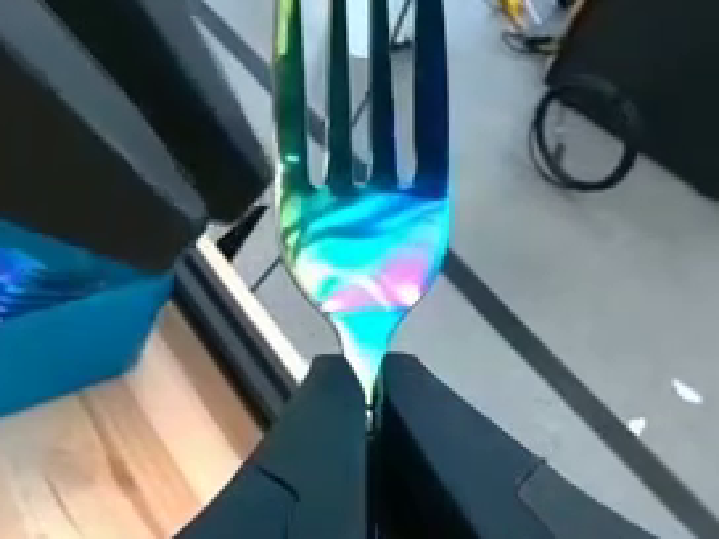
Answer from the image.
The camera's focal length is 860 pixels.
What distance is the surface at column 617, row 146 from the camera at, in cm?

234.3 cm

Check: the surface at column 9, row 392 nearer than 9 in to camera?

no

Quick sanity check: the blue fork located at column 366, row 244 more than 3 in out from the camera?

yes

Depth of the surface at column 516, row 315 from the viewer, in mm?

1798 mm

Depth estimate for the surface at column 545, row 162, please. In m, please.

2.197 m

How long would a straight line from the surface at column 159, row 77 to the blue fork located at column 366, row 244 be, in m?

0.038 m

